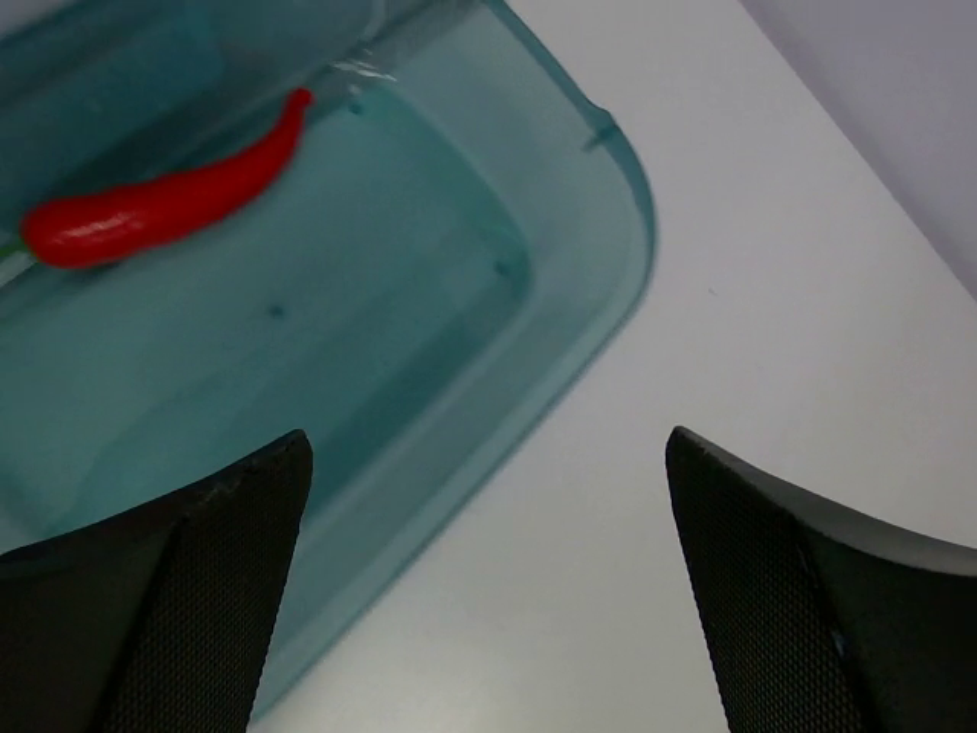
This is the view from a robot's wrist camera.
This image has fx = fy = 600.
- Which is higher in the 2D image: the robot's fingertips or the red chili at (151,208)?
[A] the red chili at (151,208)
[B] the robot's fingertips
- [A]
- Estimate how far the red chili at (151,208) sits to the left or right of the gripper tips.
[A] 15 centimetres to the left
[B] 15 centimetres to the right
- [A]
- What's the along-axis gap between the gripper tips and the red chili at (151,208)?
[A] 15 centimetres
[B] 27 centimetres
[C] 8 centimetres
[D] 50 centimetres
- [A]
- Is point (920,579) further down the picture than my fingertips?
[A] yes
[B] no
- [A]
